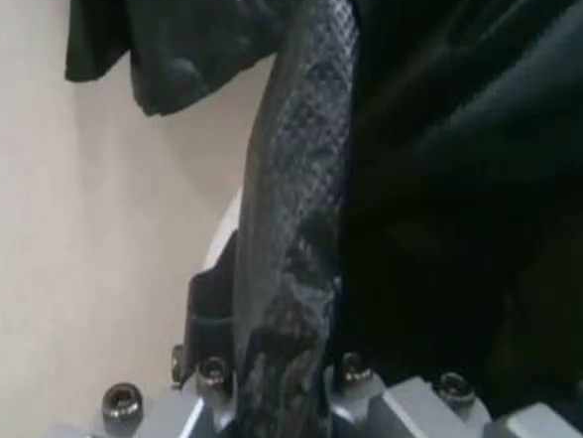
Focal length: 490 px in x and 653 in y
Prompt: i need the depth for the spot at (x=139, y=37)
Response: Estimated at 27.7 centimeters.

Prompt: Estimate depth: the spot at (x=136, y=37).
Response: Approximately 27.7 centimeters.

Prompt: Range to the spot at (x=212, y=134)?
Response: Its depth is about 39.7 centimeters.

